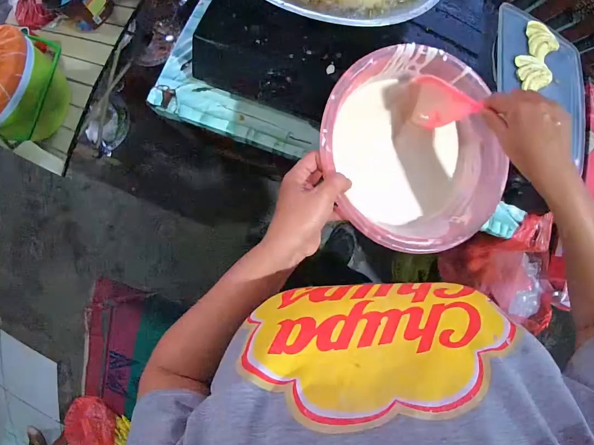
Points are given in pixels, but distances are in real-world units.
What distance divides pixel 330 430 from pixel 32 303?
1617 mm

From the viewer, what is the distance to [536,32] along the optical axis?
0.402 meters

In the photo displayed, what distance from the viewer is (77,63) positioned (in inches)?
25.98

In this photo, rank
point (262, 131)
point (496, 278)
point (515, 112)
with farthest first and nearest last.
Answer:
point (496, 278) > point (262, 131) > point (515, 112)

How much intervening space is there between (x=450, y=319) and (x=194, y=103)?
1.543 feet

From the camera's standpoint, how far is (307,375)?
0.210 m

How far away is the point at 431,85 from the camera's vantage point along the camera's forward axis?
374 millimetres

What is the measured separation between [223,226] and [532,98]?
3.689ft

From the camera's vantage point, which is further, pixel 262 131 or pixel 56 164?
pixel 56 164

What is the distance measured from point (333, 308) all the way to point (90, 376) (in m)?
1.494

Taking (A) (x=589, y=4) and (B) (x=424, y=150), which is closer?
(B) (x=424, y=150)

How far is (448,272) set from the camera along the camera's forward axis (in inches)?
30.96

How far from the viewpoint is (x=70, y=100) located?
0.675 metres

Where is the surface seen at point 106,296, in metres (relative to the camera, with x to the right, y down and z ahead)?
(-0.758, 0.304, 1.175)

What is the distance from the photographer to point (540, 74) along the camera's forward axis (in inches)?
15.63

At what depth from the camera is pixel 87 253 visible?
3.757 ft

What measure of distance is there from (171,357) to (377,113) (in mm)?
376

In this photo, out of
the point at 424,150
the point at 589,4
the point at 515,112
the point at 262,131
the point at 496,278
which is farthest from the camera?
the point at 589,4

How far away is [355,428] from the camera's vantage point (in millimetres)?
167

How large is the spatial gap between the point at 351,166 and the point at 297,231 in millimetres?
166

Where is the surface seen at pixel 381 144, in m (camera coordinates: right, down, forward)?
(0.108, -0.101, 0.420)

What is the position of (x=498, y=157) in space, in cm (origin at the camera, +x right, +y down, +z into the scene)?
(25.9, -8.1, 37.4)
